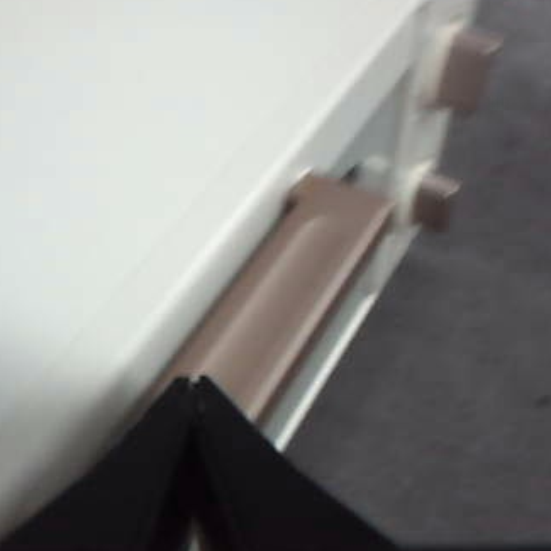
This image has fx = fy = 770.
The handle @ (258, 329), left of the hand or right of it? right
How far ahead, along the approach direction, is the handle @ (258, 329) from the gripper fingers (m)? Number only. 0.071
